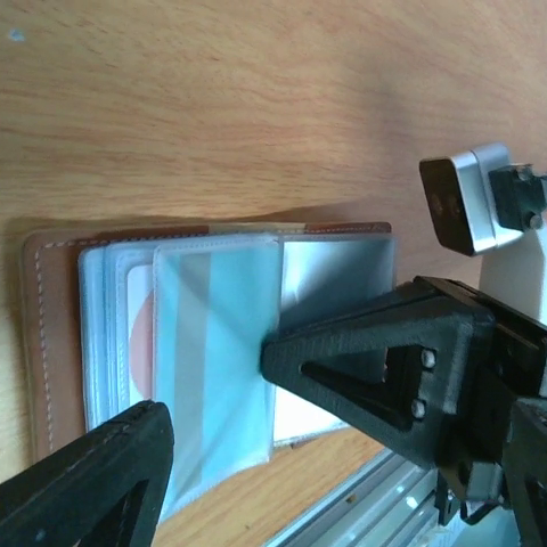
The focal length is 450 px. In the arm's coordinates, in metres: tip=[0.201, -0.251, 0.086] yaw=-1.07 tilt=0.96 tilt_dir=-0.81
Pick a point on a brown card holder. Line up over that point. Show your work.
Brown card holder: pixel (50, 251)
Spot straight below the gripper: (152, 346)
Gap right in the image ≈ -0.021 m
Gap up in the image ≈ 0.032 m
Image right, in the arm's axes = (cos(yaw), sin(yaw)) = (cos(-1.07), sin(-1.07)) = (0.480, -0.877)
Image up, in the arm's axes = (-sin(yaw), cos(yaw)) = (0.877, 0.480)
Move = gap right × image right + gap up × image up = -0.021 × (0.480, -0.877) + 0.032 × (0.877, 0.480) = (0.018, 0.034) m
Goal = tip + move = (0.201, -0.251) + (0.018, 0.034) = (0.219, -0.217) m
Length of the move = √(0.018² + 0.034²) = 0.038 m
Lined up before the move (within 0.02 m)? 0.038 ≥ 0.02, so no
